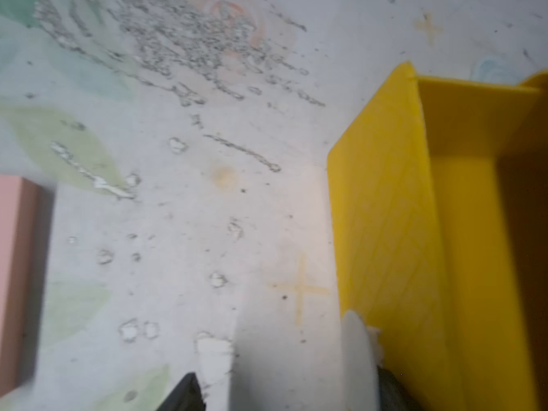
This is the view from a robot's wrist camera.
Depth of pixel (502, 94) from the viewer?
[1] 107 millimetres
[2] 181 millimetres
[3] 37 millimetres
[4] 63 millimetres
1
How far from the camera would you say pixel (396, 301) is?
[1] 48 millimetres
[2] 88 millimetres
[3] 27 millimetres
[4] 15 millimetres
2
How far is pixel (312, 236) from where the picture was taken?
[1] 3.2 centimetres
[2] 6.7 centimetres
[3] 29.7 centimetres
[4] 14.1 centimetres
4
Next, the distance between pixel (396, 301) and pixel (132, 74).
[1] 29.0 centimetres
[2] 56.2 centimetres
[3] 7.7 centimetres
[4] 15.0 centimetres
4
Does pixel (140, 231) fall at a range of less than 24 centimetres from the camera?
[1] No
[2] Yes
2
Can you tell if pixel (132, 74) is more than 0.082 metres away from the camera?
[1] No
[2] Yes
2
